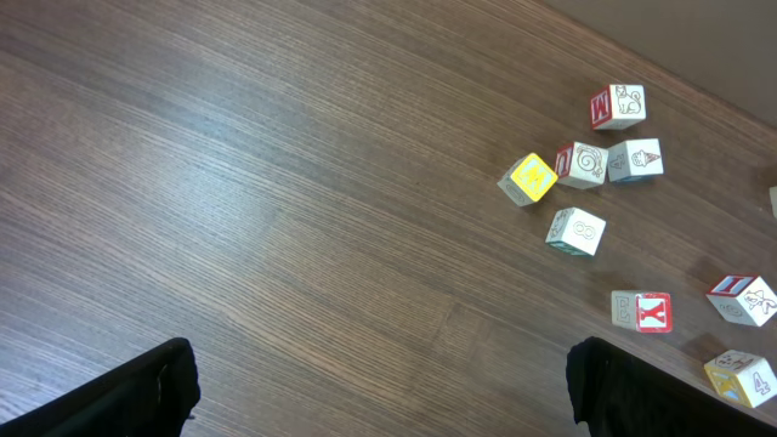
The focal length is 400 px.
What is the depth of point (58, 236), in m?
0.309
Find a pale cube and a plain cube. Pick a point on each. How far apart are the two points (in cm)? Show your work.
Pale cube: pixel (576, 231), depth: about 31.2 cm
Plain cube: pixel (619, 111), depth: about 32.6 cm
Offset across the image: about 10.9 cm
Depth offset = 32.6 - 31.2 = 1.4 cm
Straight-line distance = sqrt(offset across the image^2 + depth offset^2) = sqrt(10.9^2 + 1.4^2) = 11.0 cm
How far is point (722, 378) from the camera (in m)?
0.324
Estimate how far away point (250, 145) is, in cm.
33.0
